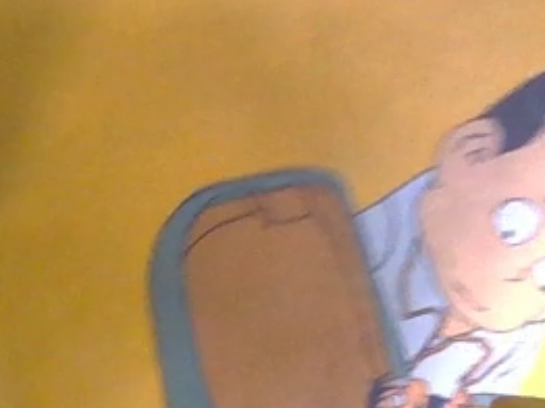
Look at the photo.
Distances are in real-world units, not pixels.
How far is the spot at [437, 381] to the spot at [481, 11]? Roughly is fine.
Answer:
0.06 metres
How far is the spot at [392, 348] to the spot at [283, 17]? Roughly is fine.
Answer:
0.05 metres
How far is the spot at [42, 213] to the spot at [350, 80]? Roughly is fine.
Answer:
0.05 metres
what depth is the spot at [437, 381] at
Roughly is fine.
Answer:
0.13 metres
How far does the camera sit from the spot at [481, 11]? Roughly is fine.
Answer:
0.11 metres
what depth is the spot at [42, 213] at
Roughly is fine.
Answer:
0.10 metres
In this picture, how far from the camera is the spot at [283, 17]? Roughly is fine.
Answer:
0.11 metres
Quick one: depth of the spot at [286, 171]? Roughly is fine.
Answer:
0.11 metres
